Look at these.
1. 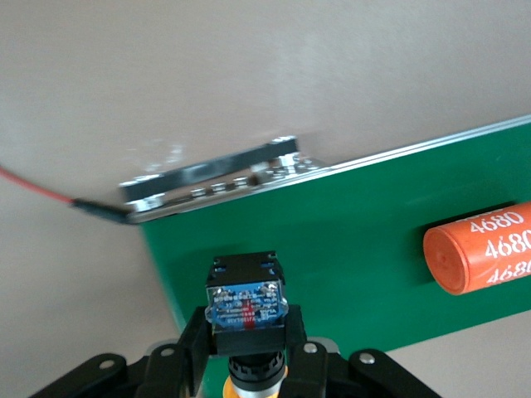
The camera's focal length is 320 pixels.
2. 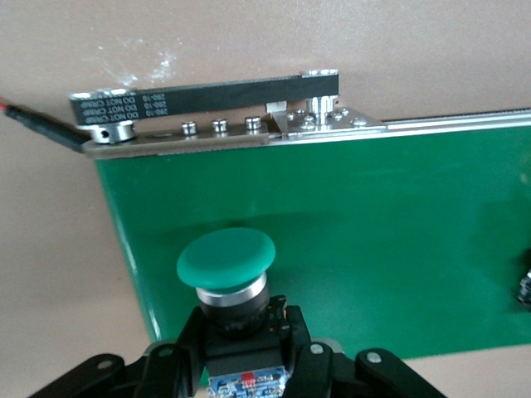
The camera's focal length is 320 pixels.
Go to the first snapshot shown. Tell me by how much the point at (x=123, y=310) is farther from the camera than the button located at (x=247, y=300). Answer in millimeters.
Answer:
150 millimetres
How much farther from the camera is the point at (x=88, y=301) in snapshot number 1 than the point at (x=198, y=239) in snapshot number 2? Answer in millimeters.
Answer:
135 millimetres
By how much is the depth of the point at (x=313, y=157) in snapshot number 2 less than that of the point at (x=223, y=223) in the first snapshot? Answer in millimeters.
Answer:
66 millimetres
